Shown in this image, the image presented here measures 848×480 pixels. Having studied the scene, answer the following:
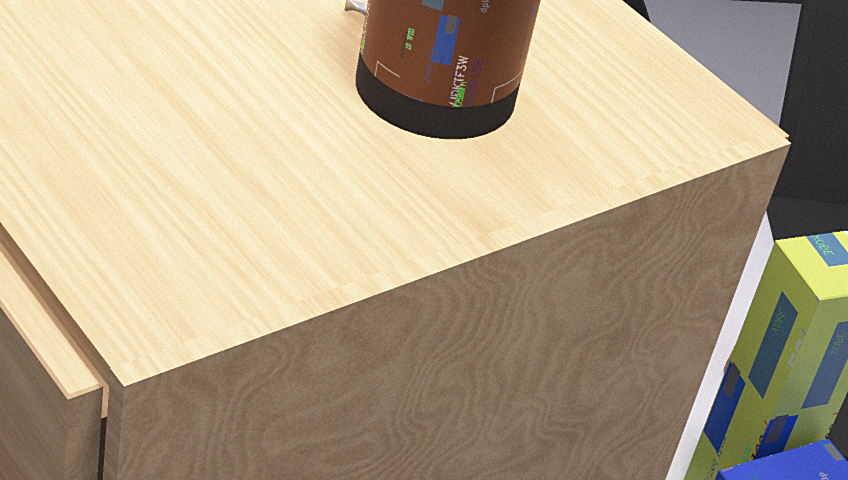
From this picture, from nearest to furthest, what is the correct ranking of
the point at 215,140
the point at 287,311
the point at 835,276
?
1. the point at 287,311
2. the point at 215,140
3. the point at 835,276

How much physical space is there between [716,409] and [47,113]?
450mm

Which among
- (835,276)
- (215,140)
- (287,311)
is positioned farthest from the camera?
(835,276)

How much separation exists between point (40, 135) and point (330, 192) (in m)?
0.102

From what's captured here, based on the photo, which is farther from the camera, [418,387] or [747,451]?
[747,451]

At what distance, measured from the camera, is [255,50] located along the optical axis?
2.190ft

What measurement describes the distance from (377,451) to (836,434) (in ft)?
1.526

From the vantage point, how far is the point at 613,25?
0.722 meters

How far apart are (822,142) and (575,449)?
0.520 metres

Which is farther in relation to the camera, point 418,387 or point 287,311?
point 418,387

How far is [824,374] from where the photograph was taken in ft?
2.888

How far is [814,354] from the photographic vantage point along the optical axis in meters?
0.866

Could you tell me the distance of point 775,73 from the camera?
108.84 inches

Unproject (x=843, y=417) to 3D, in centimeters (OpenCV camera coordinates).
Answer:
(24.5, 10.4, 103.4)

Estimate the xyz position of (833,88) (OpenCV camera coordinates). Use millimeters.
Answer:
(272, -101, 1175)

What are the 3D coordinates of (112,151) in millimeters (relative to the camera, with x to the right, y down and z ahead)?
(-107, -30, 608)

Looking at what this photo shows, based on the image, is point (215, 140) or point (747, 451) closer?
point (215, 140)

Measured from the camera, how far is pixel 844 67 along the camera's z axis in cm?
117.2

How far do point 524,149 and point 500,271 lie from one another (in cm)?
5.9

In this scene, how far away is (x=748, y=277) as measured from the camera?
1.138m

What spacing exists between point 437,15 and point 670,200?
0.372 feet

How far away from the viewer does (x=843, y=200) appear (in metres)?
1.193

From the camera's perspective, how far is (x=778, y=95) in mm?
2718
